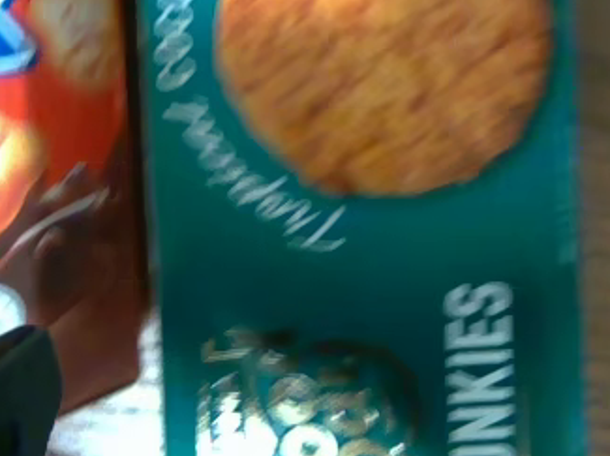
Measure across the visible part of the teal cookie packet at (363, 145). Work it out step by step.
Physical size ≈ 7.7 cm
Edge pixels: (146, 151), (574, 141)
Size in pixels = √((574 - 146)² + (151 - 141)²) = 428 px
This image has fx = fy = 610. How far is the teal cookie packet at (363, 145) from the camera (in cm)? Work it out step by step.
Depth = focal length × physical size / size in pixels = 610 × 7.7 / 428 = 11.0 cm
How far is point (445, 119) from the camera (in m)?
0.109
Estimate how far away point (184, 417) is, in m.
0.108
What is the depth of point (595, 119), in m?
0.155
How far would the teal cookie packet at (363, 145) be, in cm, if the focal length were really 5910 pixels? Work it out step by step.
Depth = focal length × physical size / size in pixels = 5910 × 7.7 / 428 = 106.3 cm
